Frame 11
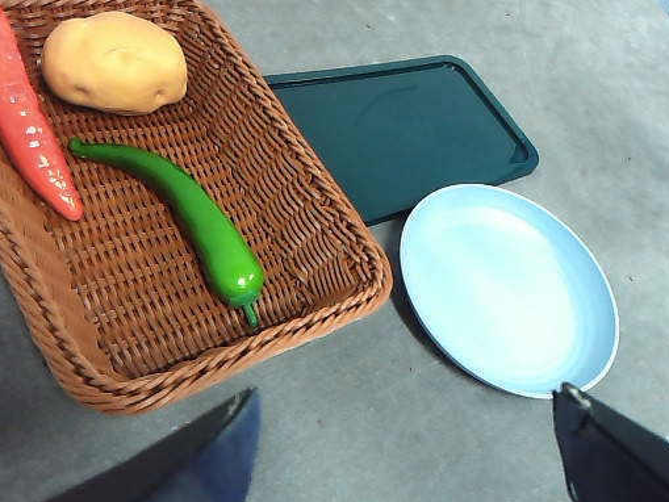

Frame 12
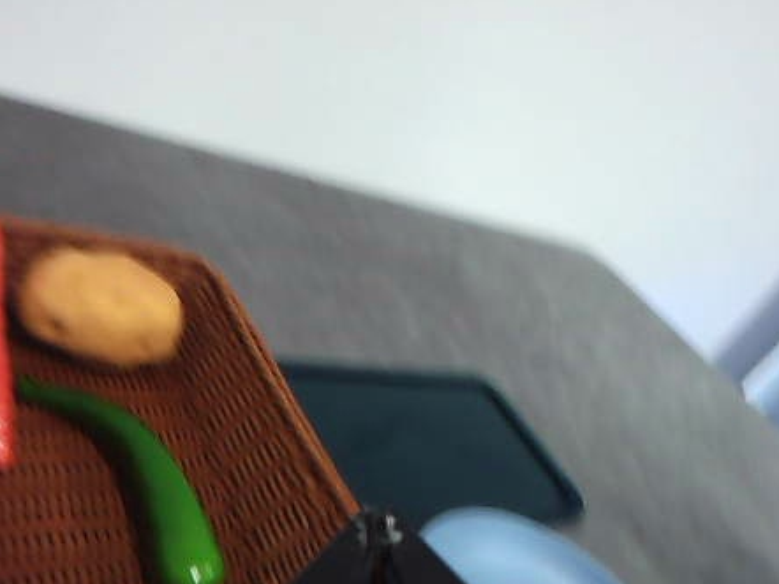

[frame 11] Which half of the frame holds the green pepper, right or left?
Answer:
left
